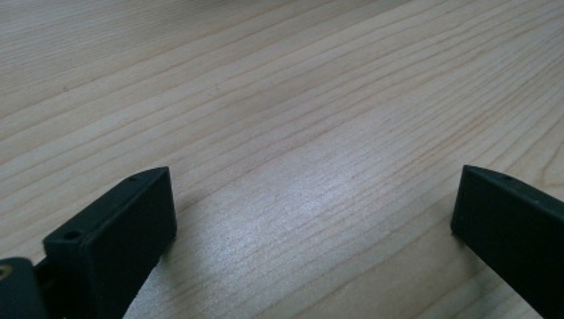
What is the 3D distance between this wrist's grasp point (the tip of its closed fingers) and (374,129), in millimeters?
38

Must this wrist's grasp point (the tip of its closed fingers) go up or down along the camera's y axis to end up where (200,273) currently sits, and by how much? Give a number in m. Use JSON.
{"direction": "down", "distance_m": 0.031}

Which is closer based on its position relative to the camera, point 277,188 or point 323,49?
point 277,188

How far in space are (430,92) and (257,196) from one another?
0.303 ft

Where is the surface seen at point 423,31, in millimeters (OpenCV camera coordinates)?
(75, -69, 153)

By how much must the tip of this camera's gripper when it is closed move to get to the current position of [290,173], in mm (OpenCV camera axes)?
(-6, -2, 1)

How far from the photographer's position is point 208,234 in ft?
0.339

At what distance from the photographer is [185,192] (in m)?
0.110

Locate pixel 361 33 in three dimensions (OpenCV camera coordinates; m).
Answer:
(0.041, -0.066, 0.150)

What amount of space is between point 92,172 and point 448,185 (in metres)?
0.139

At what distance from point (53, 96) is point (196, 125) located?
66mm

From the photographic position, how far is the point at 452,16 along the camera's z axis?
6.27 inches

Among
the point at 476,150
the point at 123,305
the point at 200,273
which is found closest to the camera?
the point at 123,305

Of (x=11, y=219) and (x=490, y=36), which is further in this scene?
(x=490, y=36)

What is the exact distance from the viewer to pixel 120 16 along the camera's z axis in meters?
0.151

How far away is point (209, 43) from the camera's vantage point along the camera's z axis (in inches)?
5.63

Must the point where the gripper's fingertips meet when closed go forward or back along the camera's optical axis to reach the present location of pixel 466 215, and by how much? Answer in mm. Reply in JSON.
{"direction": "back", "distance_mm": 29}

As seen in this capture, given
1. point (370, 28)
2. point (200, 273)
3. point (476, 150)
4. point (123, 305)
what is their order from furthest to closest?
point (370, 28), point (476, 150), point (200, 273), point (123, 305)

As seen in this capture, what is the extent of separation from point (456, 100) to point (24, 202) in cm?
18.1

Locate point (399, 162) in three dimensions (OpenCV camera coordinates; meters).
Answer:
(0.048, 0.001, 0.118)

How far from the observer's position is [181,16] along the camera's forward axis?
0.500ft

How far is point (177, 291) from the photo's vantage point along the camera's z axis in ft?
0.311

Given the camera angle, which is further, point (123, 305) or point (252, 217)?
point (252, 217)

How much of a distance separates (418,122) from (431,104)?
0.46 inches

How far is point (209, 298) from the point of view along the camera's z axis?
0.308ft

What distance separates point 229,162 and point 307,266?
0.160ft

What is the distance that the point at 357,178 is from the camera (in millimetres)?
114
